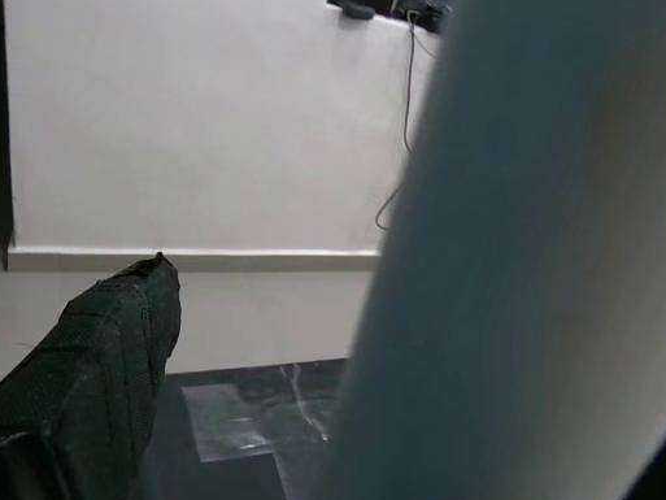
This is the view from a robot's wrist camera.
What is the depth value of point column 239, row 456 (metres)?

0.348m

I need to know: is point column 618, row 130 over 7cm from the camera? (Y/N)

N

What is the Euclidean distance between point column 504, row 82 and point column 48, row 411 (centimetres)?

6.1cm

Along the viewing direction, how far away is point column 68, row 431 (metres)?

0.063m

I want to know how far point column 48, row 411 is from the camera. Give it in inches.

2.4in

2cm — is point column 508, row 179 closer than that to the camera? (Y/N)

N

